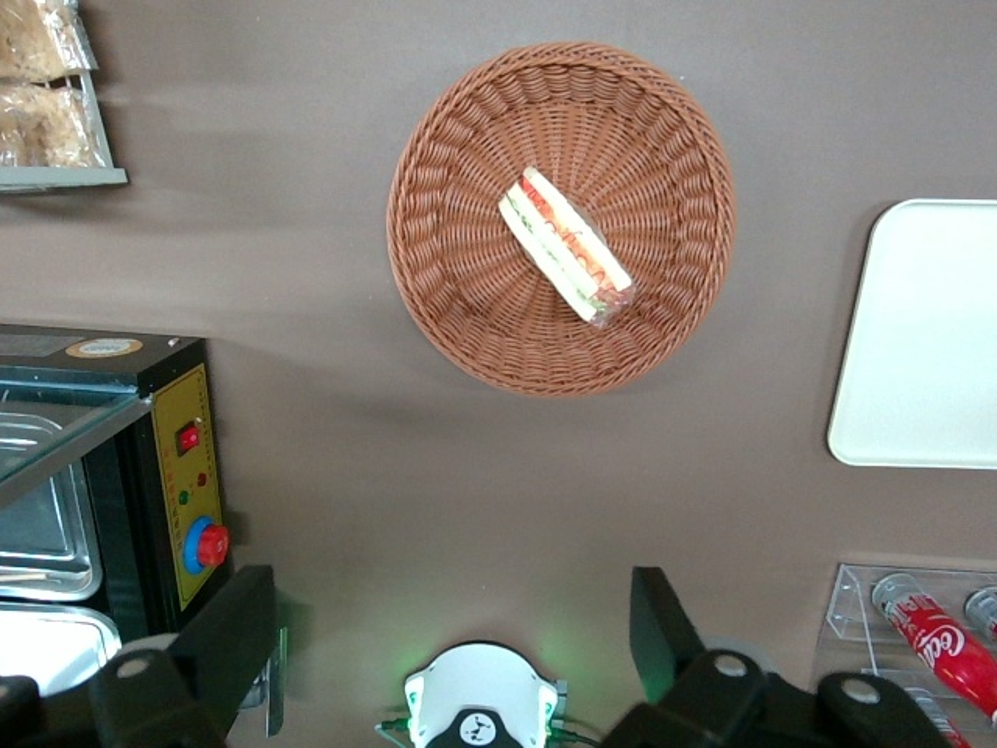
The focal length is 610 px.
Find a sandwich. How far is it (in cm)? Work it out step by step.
Pixel: (564, 246)
Endpoints: (537, 267), (589, 225)
Size in pixels = √((589 - 537)² + (267 - 225)²) = 67 px
Real size ≈ 5.3 cm
Distance from the camera = focal length × real size / size in pixels = 610 × 5.3 / 67 = 48.3 cm
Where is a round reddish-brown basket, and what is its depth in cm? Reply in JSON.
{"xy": [450, 296], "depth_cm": 57.1}
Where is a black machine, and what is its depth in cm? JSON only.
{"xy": [173, 468], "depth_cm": 55.5}
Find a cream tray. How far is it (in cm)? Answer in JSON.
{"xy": [933, 335], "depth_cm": 58.5}
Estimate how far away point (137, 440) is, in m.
0.506
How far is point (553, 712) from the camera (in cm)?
75.6
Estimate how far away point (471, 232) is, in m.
0.558
